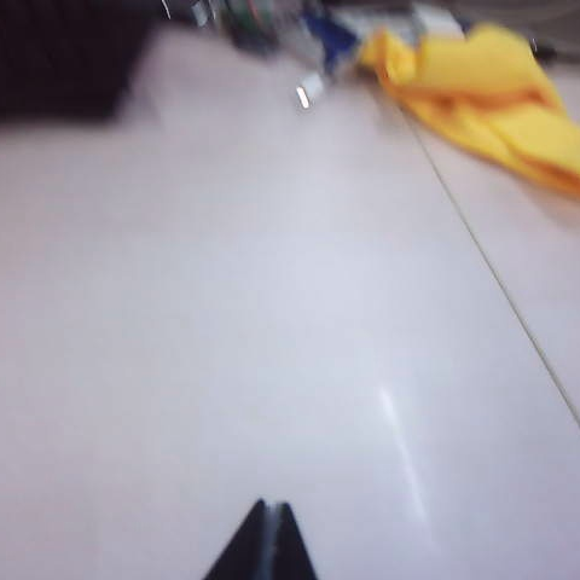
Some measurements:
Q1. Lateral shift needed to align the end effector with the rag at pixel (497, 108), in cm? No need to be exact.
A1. Right 15 cm.

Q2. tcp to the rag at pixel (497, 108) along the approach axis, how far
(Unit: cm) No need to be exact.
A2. 41 cm.

